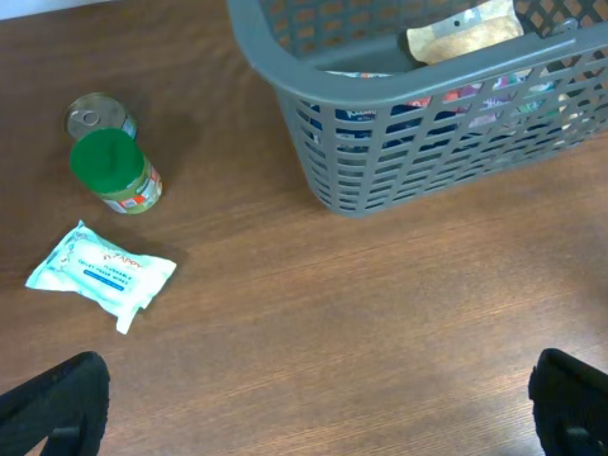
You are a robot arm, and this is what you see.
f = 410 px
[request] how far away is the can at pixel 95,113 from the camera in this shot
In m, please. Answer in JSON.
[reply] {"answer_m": 0.495}
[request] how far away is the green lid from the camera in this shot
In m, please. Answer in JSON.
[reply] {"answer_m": 0.418}
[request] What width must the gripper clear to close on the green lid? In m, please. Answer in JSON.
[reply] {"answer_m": 0.069}
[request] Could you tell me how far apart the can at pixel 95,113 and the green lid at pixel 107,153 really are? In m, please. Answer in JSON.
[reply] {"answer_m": 0.115}
